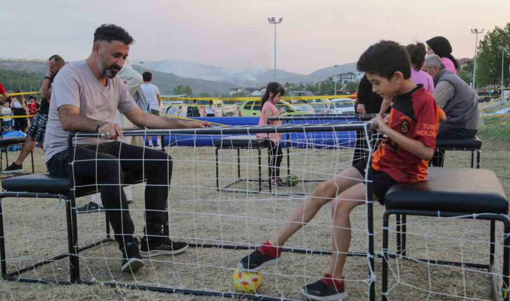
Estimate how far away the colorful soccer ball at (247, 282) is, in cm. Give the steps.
Endpoints: (232, 280), (263, 280)
True size ≈ 16.8 cm
Size in pixels = 263 - 232 = 31 px
Focal length ≈ 440 px
Depth = focal length · true size / size in pixels = 440 · 16.8 / 31 = 238.5 cm
